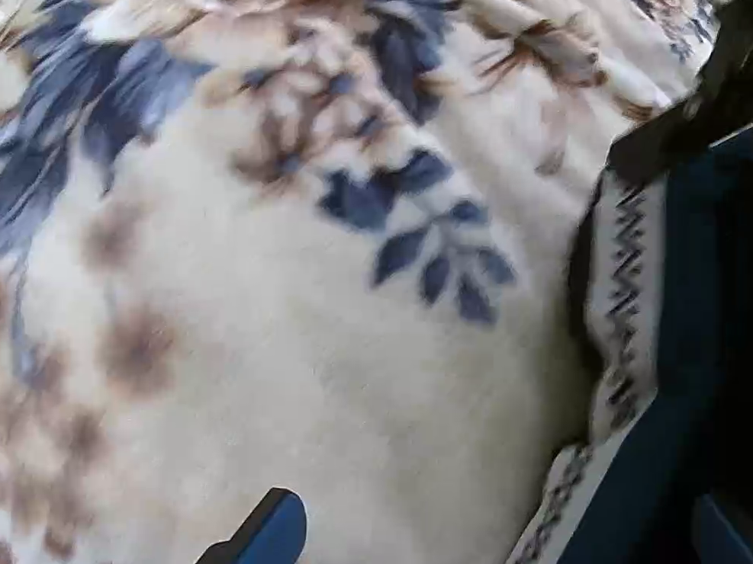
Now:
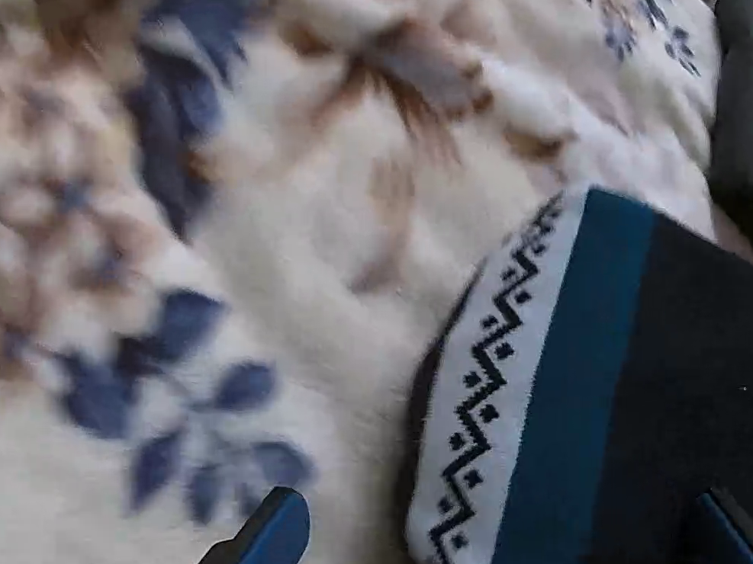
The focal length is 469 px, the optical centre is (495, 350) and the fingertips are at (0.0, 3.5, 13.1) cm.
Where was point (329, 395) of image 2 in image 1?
[521, 232]
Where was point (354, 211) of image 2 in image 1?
[532, 128]
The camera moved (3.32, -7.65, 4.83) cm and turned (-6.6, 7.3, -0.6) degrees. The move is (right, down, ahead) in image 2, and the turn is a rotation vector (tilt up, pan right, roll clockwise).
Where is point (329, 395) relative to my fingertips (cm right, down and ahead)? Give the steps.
In image 1: (521, 232)
Lens distortion: small
Corrected for the turn = (521, 232) rotated by (6.6, -7.3, 0.6) degrees = (463, 172)
Disparity in y = 172 - 395 = -223 px
Pixels from centre = 172 - 350 = -178 px
Depth = (focal length · move down - pixels from centre · move ahead) / disparity = (469 · (-7.65) - (-178) · 4.83) / (-223) = (-3587.85 - (-859.74)) / (-223) = -2728.11 / (-223) = 12.2 cm
Right of the camera ≈ -4.5 cm
Down from the camera ≈ 1.2 cm
From the fingertips = (right, down, depth) - fingertips = (-4.5, 1.2, 12.2) - (0.0, 3.5, 13.1) = (-4.5, -2.3, -0.9) cm
Between the fingers? no
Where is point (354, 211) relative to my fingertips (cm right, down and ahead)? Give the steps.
In image 1: (532, 128)
Lens distortion: too large to triangulate
Depth ≈ 12.3 cm
Right of the camera ≈ -4.0 cm
Down from the camera ≈ -3.9 cm
From the fingertips = (right, down, depth) - fingertips = (-4.0, -3.9, 12.3) - (0.0, 3.5, 13.1) = (-4.0, -7.4, -0.8) cm
Between the fingers? no
